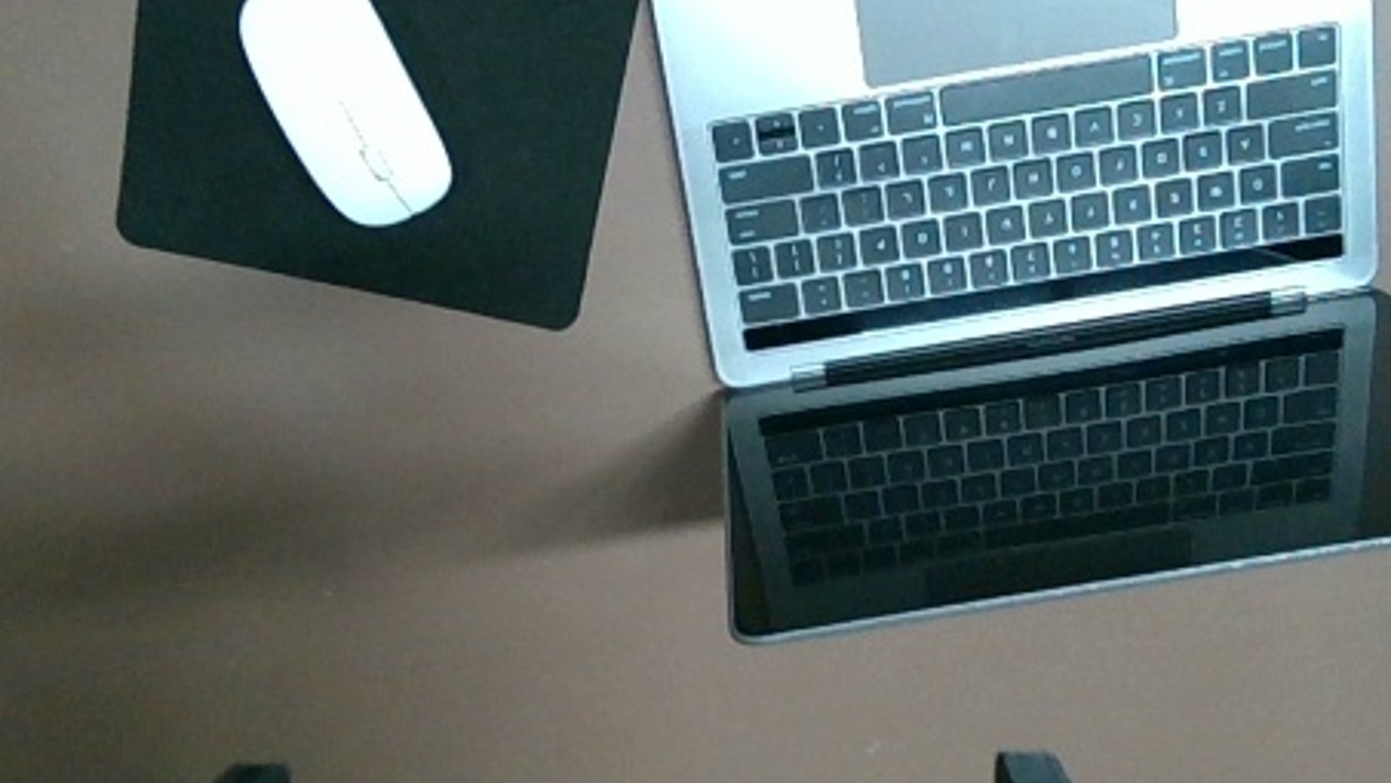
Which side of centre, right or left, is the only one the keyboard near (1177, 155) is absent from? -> left
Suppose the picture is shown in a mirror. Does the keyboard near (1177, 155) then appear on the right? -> no
